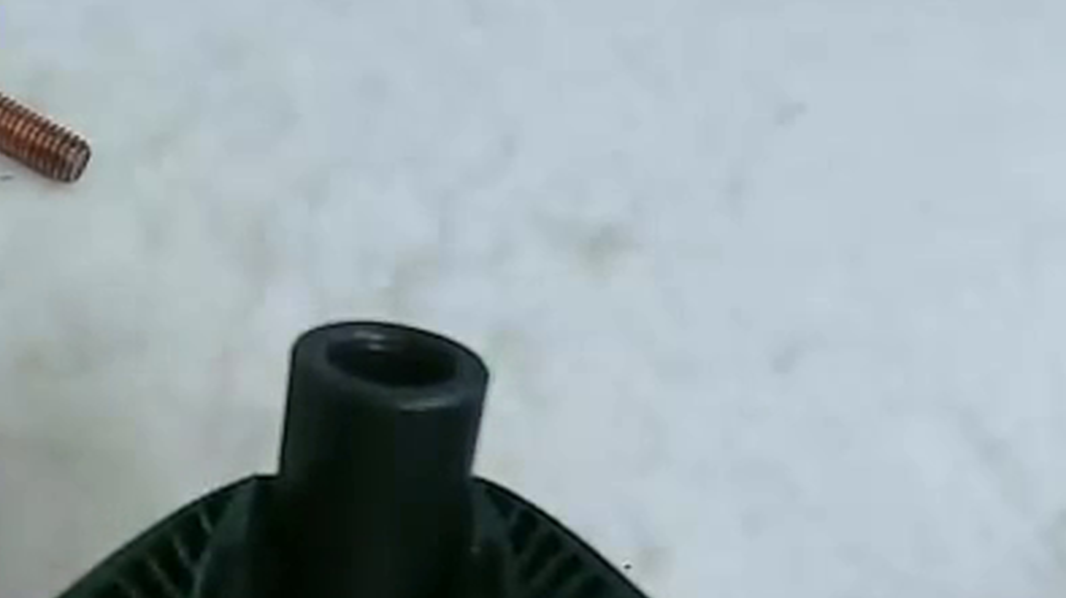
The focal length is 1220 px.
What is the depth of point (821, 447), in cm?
24.0
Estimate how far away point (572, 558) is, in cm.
11.6
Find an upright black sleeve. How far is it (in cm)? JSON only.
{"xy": [374, 496], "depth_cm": 11.8}
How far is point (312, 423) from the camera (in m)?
0.12
